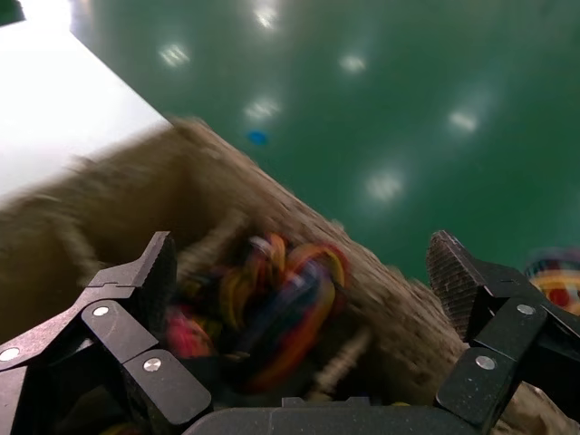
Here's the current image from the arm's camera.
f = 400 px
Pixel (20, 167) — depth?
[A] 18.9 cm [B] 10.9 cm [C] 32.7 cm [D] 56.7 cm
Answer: D
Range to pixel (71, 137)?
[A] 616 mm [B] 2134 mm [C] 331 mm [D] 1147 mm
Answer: A
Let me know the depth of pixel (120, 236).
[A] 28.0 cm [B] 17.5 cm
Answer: A
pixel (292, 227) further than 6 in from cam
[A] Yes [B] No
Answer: A
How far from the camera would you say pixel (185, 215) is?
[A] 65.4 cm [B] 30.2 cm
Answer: B
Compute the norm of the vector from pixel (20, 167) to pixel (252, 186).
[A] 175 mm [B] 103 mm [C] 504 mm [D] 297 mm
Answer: C
